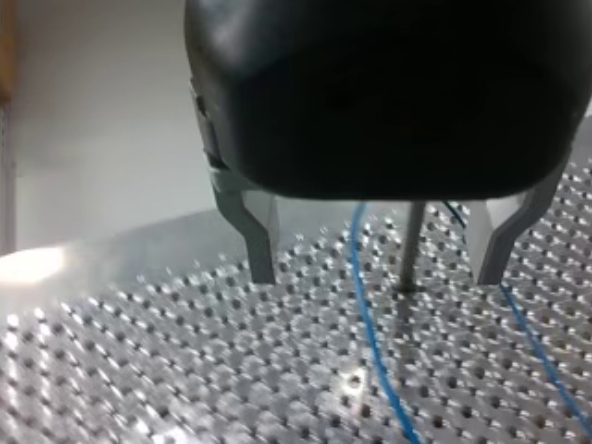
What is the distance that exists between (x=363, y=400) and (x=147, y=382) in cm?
14.0

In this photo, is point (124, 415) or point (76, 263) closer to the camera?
point (124, 415)

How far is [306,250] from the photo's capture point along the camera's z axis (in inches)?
16.73

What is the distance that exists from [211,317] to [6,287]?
0.499ft

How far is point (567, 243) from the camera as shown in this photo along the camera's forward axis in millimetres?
414

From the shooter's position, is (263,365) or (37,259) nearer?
(263,365)

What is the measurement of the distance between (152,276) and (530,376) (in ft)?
0.888

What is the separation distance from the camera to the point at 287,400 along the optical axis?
356 mm

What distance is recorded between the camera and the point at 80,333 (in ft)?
1.288

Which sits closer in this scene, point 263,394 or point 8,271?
point 263,394

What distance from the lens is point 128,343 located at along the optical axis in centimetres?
38.7

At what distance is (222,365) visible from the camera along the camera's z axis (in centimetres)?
37.3

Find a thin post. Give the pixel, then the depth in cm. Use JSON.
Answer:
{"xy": [411, 243], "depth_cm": 35.8}

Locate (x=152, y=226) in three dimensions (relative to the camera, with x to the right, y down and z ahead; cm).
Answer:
(-11.1, 0.4, 44.6)

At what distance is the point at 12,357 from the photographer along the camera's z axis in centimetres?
38.5

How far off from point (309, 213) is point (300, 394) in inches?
5.81

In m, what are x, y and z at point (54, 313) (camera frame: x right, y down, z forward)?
(-0.167, 0.064, 0.403)

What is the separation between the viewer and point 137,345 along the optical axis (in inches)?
15.19
